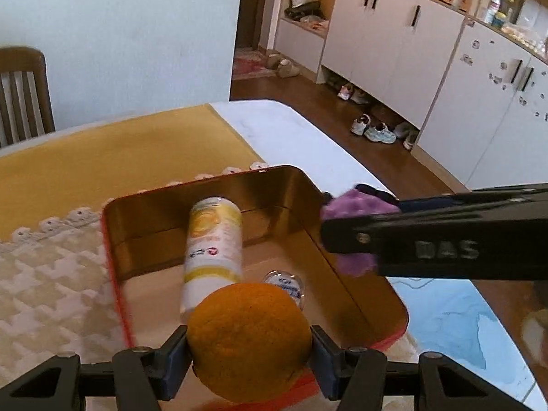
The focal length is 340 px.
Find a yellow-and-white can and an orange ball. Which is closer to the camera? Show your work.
Yellow-and-white can: pixel (213, 260), depth ~ 24.4 cm
Orange ball: pixel (249, 337), depth ~ 12.1 cm
Comparison: 12.1 < 24.4
Answer: orange ball
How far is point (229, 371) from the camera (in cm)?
12.2
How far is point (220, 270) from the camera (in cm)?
24.1
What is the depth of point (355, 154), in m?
1.839
